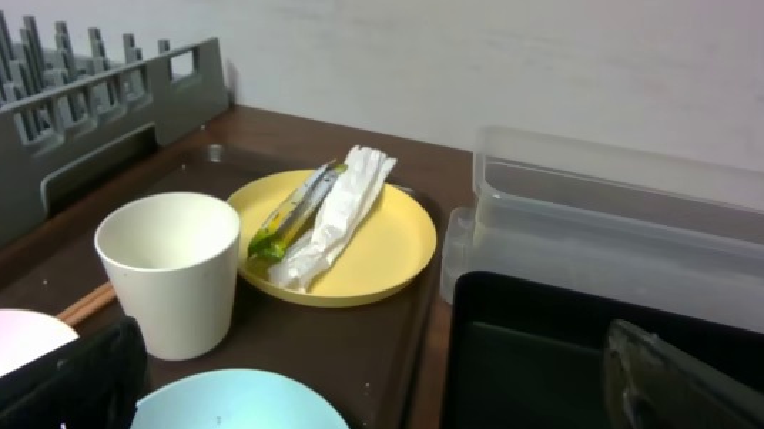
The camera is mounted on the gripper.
In the image, does the gripper appear to the left of the pegged grey rack at 33,114?
A: No B: Yes
Answer:
A: No
Would moving right or moving left take the gripper toward the light blue bowl at 230,409?
A: left B: right
Answer:
A: left
From where the camera sits, is the pegged grey rack at 33,114 farther or closer than the light blue bowl at 230,409?
A: farther B: closer
Answer:
A: farther
down or up in the image to bring the gripper closer to the light blue bowl at 230,409?
A: down B: up
Answer:
A: down
